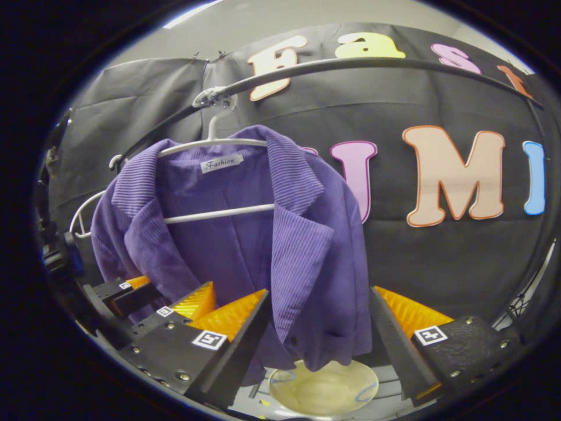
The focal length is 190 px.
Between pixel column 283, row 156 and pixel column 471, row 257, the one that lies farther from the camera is pixel column 471, row 257.
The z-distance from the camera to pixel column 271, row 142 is 20.3 cm.
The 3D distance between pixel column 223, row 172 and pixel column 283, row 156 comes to 8.2 cm.
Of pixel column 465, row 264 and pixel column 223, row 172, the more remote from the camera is pixel column 465, row 264.
